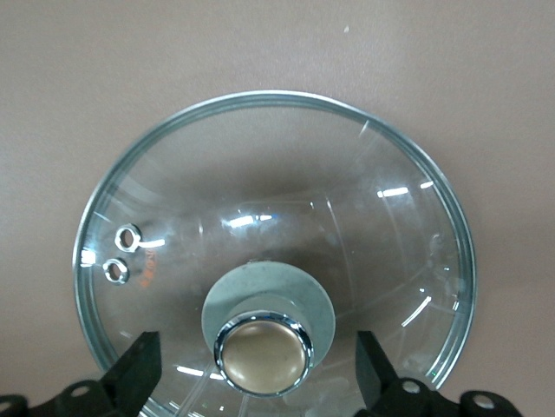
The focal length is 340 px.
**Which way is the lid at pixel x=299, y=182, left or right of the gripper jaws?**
Right

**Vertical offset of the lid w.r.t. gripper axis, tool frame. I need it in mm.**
Up 77 millimeters

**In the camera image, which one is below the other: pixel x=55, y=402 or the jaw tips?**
Pixel x=55, y=402

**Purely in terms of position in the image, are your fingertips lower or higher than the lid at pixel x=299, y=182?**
Lower

